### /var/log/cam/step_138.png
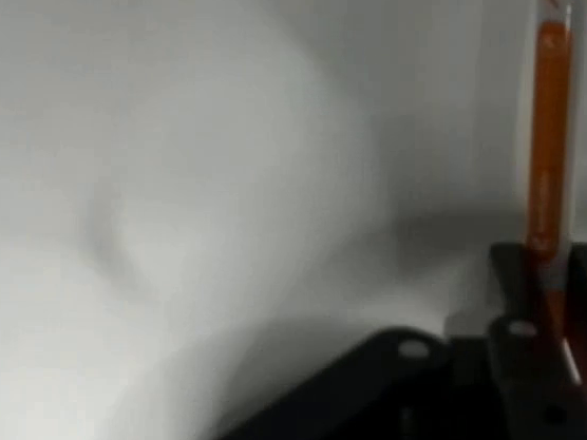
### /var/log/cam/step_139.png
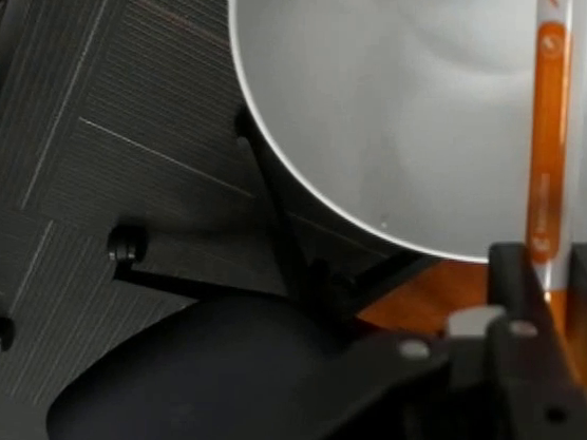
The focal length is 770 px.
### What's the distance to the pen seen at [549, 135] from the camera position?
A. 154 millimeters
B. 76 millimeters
A.

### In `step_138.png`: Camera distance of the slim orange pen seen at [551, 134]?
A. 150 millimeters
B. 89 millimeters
A.

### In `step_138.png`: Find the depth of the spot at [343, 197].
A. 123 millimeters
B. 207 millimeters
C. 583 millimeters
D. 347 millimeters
B.

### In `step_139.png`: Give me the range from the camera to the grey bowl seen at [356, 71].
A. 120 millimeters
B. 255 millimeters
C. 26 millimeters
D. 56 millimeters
B.

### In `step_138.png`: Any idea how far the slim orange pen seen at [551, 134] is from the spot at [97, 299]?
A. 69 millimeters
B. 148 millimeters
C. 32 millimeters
B.

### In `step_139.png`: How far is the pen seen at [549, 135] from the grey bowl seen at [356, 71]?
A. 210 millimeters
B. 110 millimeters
B.

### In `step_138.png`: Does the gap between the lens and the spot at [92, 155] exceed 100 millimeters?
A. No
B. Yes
B.

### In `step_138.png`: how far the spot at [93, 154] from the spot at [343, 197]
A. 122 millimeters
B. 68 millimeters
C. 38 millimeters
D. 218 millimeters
B.

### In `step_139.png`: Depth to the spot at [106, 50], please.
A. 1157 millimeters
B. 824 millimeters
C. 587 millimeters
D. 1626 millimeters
A.

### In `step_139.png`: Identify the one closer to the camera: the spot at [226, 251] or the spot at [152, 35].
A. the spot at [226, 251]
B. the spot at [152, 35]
B.

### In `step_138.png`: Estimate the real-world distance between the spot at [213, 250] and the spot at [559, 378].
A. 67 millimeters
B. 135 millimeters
B.

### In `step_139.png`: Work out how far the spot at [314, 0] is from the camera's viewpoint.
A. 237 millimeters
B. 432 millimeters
A.

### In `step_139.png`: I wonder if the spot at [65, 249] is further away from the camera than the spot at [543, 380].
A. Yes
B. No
A.

